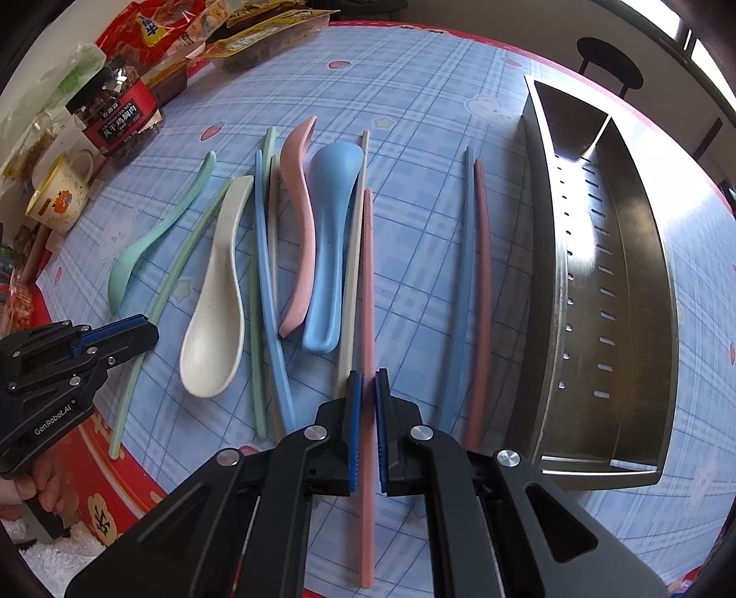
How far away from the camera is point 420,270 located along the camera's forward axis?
14.5 centimetres

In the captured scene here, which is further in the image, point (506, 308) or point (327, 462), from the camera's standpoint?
point (506, 308)

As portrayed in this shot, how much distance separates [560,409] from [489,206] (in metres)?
0.124

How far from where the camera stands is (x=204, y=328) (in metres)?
0.132

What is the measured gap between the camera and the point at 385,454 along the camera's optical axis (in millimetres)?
75

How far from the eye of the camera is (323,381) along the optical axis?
132 millimetres

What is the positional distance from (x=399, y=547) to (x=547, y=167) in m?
0.211

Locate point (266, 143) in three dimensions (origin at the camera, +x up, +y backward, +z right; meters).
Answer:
(0.126, -0.183, -0.077)

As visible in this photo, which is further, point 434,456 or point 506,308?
point 506,308

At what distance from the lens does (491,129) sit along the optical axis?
0.178 m

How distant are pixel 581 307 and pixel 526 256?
4.5cm

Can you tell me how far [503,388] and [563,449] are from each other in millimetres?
52

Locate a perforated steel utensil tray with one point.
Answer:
(644, 285)

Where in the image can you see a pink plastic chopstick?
(367, 276)

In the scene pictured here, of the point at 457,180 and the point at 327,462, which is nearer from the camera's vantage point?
the point at 327,462

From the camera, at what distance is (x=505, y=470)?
5.9cm

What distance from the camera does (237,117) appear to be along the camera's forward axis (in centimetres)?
21.3

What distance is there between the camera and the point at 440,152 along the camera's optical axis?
17.1cm

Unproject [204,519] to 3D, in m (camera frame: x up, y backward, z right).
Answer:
(-0.047, -0.042, -0.036)
